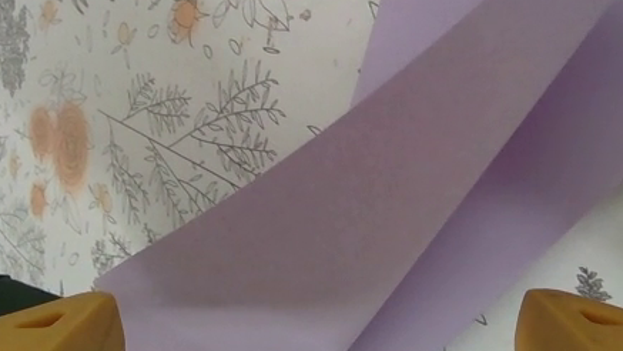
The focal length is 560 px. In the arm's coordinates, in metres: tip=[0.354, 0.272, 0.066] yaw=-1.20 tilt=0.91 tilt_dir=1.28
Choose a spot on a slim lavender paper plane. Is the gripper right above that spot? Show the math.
Slim lavender paper plane: pixel (255, 333)
Where the gripper would land: (373, 302)
Error right in the image ≈ -0.021 m
Error up in the image ≈ -0.008 m
Image right, in the arm's axes = (cos(yaw), sin(yaw)) = (cos(-1.20), sin(-1.20)) = (0.362, -0.932)
Image up, in the arm's axes = (-sin(yaw), cos(yaw)) = (0.932, 0.362)
Move = error right · image right + error up · image up = -0.021 · (0.362, -0.932) + (-0.008) · (0.932, 0.362) = (-0.015, 0.017) m
New position = tip + move = (0.354, 0.272) + (-0.015, 0.017) = (0.339, 0.289) m
Distance to move = √((-0.015)² + 0.017²) = 0.023 m
Lined up (within 0.02 m)? 0.023 ≥ 0.02, so no
